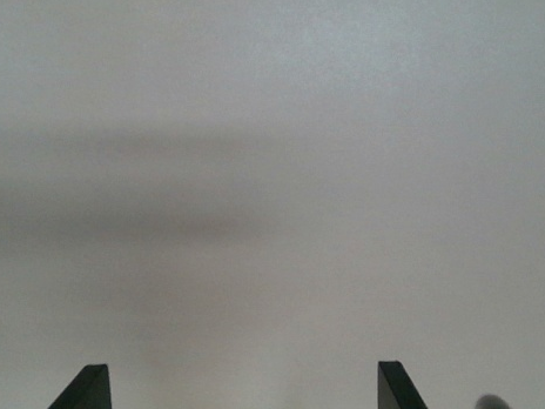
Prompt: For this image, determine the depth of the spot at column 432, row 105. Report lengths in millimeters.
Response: ~541 mm.

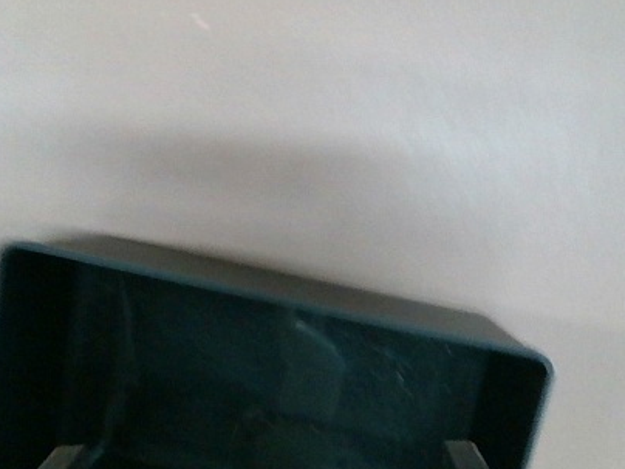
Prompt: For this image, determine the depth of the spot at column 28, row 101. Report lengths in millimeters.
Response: ~427 mm.

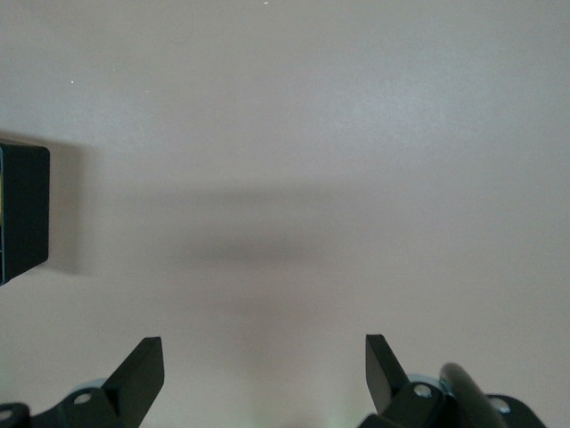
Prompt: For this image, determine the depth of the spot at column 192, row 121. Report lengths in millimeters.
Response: ~576 mm.

